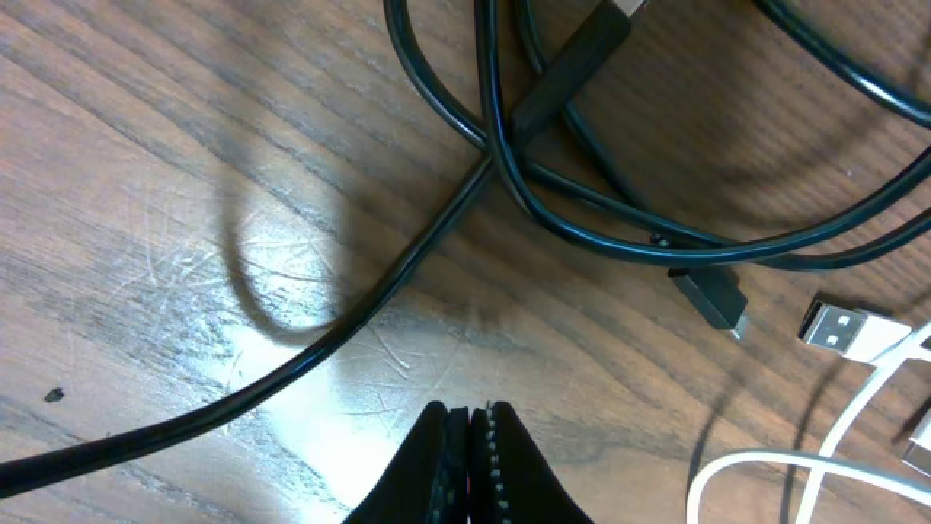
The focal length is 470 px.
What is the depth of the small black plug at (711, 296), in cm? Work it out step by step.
True size ≈ 1.3 cm
Edge pixels: (698, 309), (735, 277)
Size in pixels = sqrt((735 - 698)^2 + (309 - 277)^2) = 49 px
Distance from the camera = focal length * true size / size in pixels = 470 * 1.3 / 49 = 12.5 cm
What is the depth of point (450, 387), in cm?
12.4
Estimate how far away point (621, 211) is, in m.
0.113
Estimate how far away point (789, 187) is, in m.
0.121
